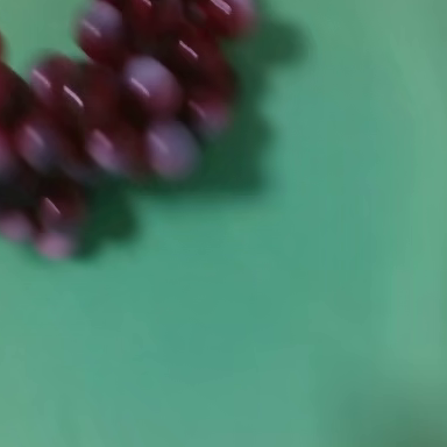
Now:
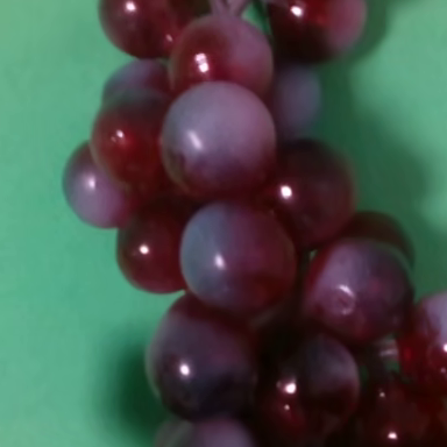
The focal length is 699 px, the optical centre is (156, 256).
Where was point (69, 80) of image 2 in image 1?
out of view
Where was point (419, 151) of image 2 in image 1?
out of view
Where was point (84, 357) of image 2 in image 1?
[61, 28]
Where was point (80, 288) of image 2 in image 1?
out of view
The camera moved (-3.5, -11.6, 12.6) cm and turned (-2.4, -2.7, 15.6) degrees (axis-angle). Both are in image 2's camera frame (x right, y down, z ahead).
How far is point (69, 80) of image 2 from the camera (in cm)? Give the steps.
Match in image 1: out of view, so can't triangulate
Depth ≈ 15.7 cm
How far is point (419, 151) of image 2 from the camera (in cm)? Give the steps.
Match in image 1: out of view, so can't triangulate
Depth ≈ 14.6 cm
